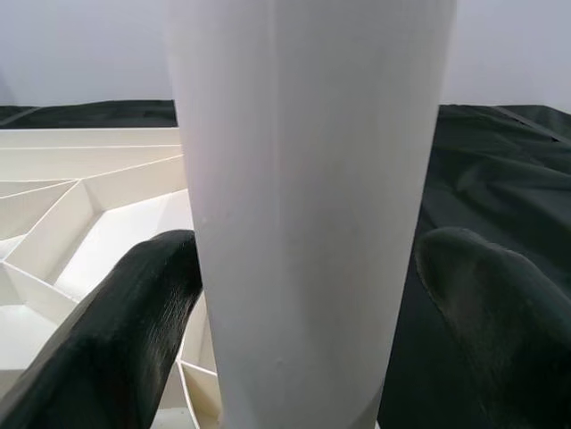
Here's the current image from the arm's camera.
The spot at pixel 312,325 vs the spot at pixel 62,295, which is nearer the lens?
spot at pixel 312,325
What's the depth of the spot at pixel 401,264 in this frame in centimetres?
6.7
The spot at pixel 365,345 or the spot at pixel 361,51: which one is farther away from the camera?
spot at pixel 365,345
